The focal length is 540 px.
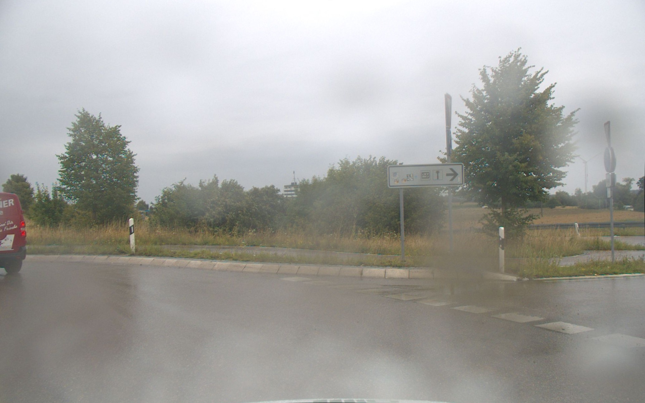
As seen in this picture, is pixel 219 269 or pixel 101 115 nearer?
pixel 219 269

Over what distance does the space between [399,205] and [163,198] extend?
15192 mm

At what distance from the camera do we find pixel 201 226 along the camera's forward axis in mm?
24222

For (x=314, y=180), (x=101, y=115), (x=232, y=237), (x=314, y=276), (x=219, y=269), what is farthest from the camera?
(x=101, y=115)

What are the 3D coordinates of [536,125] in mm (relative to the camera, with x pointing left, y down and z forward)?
(-6798, -2257, 17635)

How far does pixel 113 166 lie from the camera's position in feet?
91.5

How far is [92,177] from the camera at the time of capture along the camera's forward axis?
26.5 meters

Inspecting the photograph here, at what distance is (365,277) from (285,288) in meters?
2.46

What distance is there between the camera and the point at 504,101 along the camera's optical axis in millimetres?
18622

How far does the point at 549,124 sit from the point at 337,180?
11.4 metres

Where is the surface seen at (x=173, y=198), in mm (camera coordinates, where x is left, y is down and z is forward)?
(8980, 0, 31578)

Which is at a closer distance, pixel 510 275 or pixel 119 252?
pixel 510 275

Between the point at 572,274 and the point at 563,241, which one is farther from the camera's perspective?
the point at 563,241

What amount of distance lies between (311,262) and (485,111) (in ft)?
30.0

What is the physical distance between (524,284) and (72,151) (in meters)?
23.6

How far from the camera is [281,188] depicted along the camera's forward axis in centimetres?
2659

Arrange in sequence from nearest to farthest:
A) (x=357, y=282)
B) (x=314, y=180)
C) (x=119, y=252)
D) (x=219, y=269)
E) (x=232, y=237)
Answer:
(x=357, y=282)
(x=219, y=269)
(x=119, y=252)
(x=232, y=237)
(x=314, y=180)

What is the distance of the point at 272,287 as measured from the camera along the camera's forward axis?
10.2 metres

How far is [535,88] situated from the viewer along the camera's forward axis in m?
18.2

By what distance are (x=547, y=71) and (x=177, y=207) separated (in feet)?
62.7

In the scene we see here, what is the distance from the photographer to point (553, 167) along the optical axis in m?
19.3

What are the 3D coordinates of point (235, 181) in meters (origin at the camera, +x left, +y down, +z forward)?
(5.74, -0.96, 33.60)

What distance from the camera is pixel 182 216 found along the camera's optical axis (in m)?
26.4
